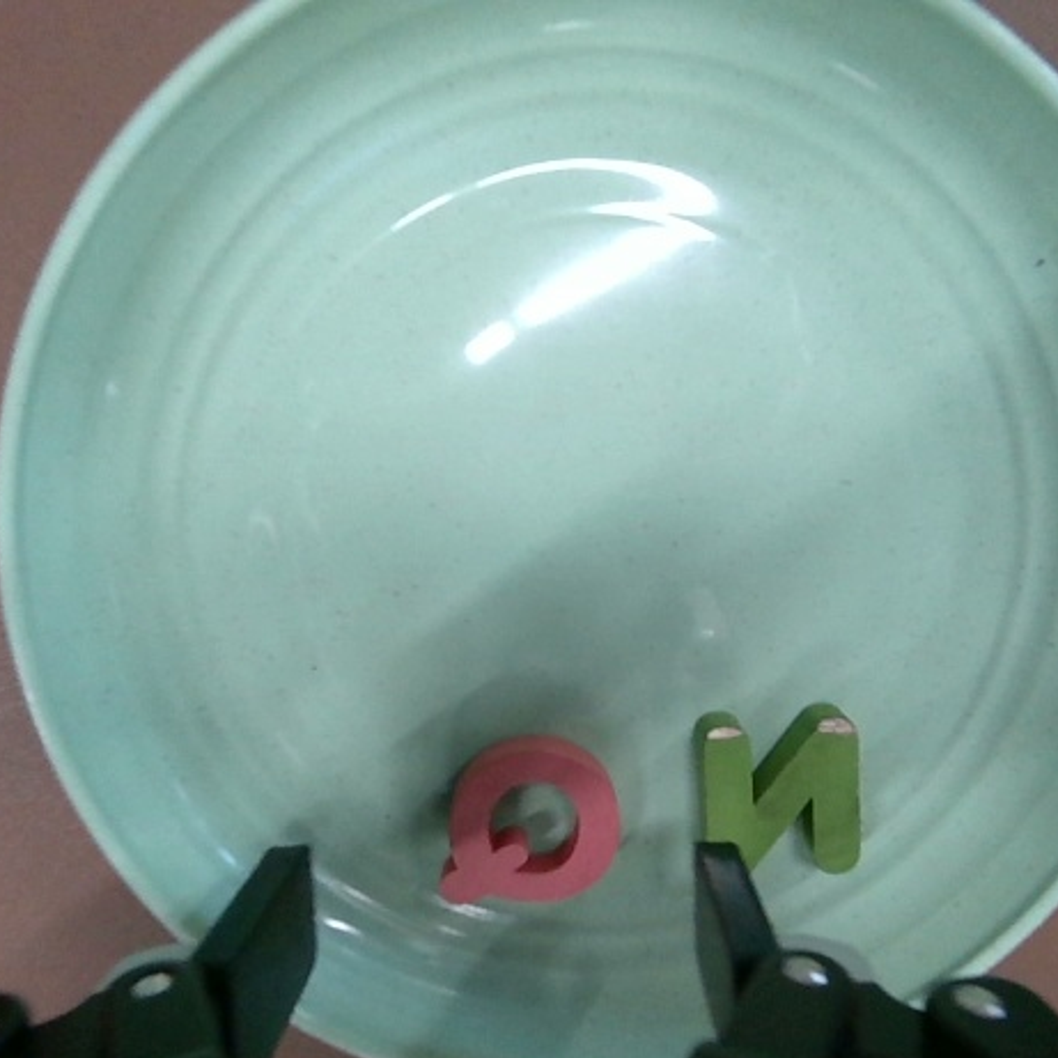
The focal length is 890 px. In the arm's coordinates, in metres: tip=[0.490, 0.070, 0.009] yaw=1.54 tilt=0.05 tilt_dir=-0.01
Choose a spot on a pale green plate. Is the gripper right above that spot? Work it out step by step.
Pale green plate: at (579, 460)
Going straight down, the gripper lands at: (503, 861)
Offset right in the image ≈ 0.015 m
Offset up in the image ≈ 0.075 m
Image right, in the arm's axes = (cos(yaw), sin(yaw)) = (cos(1.54), sin(1.54)) = (0.031, 1.000)
Image up, in the arm's axes = (-sin(yaw), cos(yaw)) = (-1.000, 0.031)
Move = offset right · image right + offset up · image up = 0.015 · (0.031, 1.000) + 0.075 · (-1.000, 0.031) = (-0.075, 0.017) m
Target = tip + move = (0.490, 0.070) + (-0.075, 0.017) = (0.415, 0.087) m
Distance to move = √((-0.075)² + 0.017²) = 0.077 m
Lined up (within 0.02 m)? 0.077 ≥ 0.02, so no
